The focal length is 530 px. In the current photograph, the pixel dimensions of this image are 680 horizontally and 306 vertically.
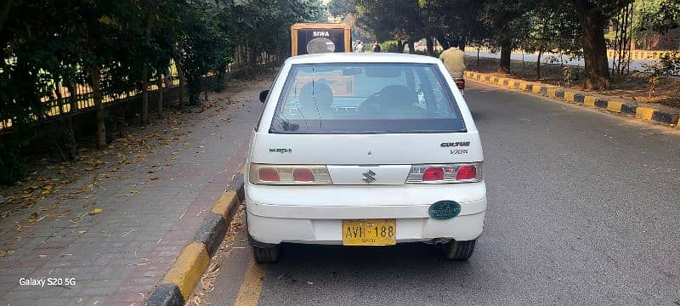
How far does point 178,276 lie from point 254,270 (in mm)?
575

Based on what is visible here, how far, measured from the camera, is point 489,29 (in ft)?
73.3

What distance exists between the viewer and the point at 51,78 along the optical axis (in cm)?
620

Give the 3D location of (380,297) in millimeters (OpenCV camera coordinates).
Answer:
(256, 912, 3377)

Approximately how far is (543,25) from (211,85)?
10.9 metres

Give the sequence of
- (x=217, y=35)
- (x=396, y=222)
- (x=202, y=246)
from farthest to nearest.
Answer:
(x=217, y=35) > (x=202, y=246) > (x=396, y=222)

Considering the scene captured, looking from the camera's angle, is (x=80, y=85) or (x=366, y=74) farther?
(x=80, y=85)

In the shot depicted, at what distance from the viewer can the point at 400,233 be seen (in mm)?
3357

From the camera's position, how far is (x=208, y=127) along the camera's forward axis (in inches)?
389

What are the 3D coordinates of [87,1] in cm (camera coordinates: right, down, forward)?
(-313, -189, 663)

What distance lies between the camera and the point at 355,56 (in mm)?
4148

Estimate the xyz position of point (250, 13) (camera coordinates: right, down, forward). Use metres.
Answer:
(-3.13, -4.88, 18.62)

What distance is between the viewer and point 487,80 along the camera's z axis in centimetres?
2017

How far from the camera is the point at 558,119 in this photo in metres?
10.2

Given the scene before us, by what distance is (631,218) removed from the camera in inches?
184

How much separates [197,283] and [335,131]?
1.42 m

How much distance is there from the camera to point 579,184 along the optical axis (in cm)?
577

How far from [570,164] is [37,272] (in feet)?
19.2

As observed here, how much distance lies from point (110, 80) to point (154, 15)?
4.42 ft

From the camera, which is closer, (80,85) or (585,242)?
(585,242)

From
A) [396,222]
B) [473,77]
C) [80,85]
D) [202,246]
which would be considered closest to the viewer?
[396,222]

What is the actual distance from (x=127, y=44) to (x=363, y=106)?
6.01 m

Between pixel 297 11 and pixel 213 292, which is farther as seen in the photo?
pixel 297 11
